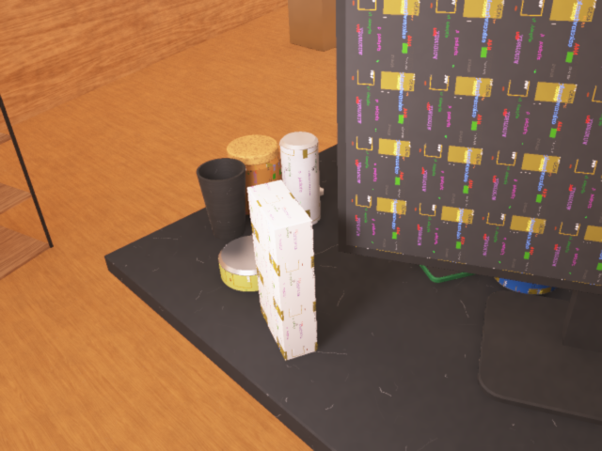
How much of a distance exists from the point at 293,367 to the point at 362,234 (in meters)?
0.163

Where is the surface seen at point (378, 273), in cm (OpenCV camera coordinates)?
(10.1, 6.3, 75.1)

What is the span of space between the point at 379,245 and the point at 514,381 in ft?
0.633

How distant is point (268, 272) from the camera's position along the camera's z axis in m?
0.603

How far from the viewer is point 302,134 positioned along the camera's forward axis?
802mm

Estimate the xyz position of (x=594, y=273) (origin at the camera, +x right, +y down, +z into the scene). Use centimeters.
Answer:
(28.0, 4.6, 55.0)

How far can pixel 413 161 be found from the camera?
0.548m

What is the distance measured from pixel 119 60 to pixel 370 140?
351.7cm

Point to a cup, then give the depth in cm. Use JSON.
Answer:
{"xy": [224, 195], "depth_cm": 78.1}

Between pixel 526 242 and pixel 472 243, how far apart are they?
0.050 meters

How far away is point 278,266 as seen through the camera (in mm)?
559

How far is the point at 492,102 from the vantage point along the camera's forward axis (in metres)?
0.494

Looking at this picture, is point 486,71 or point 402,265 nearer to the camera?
point 486,71

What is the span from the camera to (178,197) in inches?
95.23

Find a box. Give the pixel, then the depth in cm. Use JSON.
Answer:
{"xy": [284, 267], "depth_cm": 56.2}

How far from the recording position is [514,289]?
27.66 inches

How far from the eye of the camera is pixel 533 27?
0.451m

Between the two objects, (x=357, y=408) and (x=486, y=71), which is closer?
(x=486, y=71)

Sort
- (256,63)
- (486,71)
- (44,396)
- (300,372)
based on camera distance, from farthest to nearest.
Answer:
(256,63) > (44,396) > (300,372) > (486,71)
